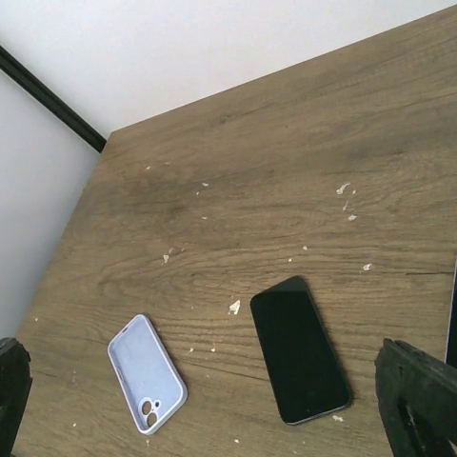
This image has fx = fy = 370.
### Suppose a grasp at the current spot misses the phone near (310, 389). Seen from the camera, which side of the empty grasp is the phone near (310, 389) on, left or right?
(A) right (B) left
A

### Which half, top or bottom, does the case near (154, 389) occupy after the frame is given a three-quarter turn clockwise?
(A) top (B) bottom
B

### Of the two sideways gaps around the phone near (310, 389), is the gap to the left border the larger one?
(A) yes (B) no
A

